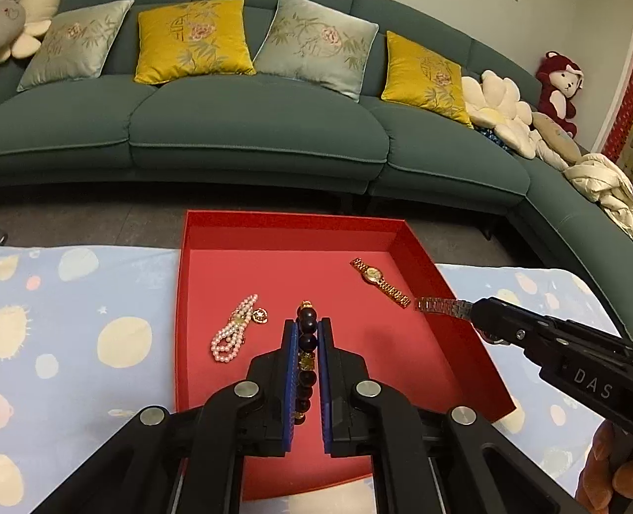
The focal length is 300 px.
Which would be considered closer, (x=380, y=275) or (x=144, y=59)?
(x=380, y=275)

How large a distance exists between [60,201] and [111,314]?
39.08 inches

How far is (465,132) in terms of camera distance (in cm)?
100.4

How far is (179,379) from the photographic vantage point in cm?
16.3

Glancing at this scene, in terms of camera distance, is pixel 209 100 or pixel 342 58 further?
pixel 342 58

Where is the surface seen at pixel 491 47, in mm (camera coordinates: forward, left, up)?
(1289, -1059, 1249)

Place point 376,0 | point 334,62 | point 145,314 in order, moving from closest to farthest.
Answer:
point 145,314 → point 334,62 → point 376,0

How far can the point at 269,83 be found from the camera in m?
0.868

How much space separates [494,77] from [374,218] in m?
1.518

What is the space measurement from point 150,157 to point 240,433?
0.778 meters

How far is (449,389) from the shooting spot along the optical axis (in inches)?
9.68

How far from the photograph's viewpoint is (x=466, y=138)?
3.142 ft

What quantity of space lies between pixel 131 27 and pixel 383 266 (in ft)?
4.138

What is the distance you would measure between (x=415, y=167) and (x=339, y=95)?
1.257ft

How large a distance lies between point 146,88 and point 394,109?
82.3cm

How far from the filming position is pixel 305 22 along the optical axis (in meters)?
0.894

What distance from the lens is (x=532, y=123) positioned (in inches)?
54.33

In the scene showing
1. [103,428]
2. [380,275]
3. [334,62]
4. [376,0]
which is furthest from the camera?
[376,0]

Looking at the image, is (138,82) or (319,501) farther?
(138,82)

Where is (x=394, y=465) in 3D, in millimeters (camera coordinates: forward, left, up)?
(48, -15, -40)

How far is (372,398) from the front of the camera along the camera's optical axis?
71 millimetres

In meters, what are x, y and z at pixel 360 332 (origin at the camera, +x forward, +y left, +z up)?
(0.275, -0.040, -0.069)

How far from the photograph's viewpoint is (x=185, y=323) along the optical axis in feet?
0.757
